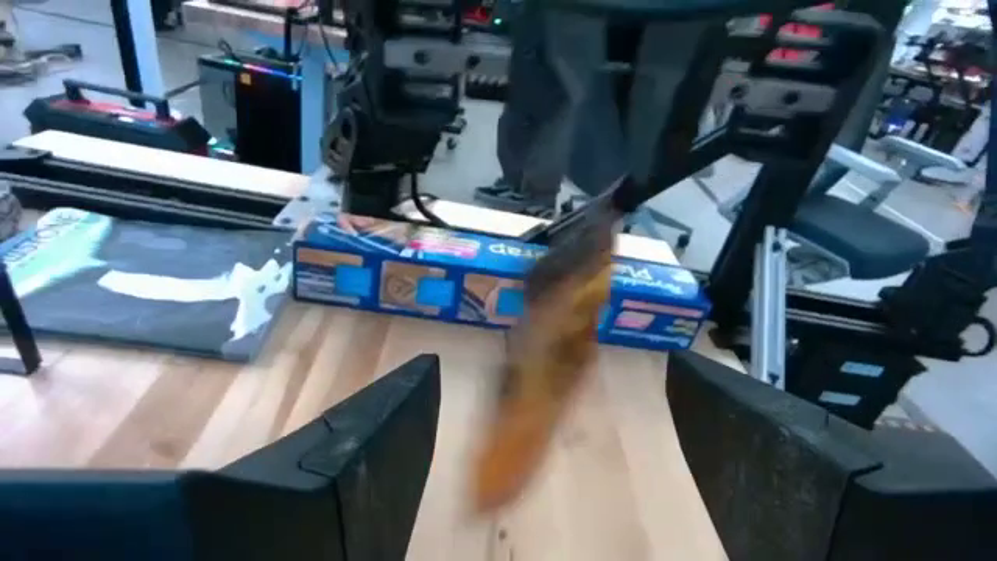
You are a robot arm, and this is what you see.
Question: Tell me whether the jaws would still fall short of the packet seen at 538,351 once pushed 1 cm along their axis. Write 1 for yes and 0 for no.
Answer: 1

